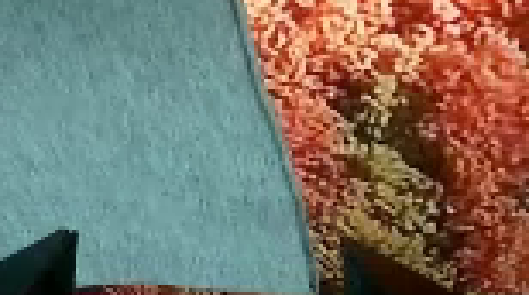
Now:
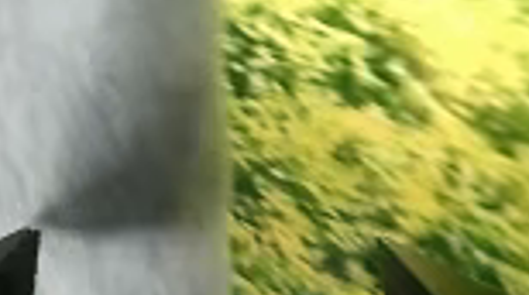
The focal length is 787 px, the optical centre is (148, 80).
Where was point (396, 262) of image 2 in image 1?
on the gripper
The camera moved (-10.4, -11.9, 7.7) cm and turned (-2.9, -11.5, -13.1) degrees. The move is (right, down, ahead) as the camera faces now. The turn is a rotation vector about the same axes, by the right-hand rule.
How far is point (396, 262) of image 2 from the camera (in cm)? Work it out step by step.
Match in image 1: it moves with the camera, so can't triangulate
Estimated depth ≈ 14.9 cm
